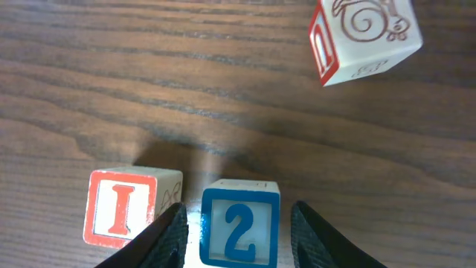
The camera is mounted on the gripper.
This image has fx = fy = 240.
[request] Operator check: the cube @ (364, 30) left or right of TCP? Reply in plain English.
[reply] It's right for the cube @ (364, 30).
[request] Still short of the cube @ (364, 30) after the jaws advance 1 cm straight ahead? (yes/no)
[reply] yes
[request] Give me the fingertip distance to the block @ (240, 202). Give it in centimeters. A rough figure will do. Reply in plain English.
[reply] 1 cm away.
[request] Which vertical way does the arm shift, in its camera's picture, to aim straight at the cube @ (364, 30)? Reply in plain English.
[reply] Up, toward the cube @ (364, 30).
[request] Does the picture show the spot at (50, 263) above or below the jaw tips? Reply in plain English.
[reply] The spot at (50, 263) appears below the jaw tips in the picture.
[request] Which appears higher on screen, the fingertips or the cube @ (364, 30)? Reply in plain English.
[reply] In the picture, the cube @ (364, 30) appears higher than the fingertips.
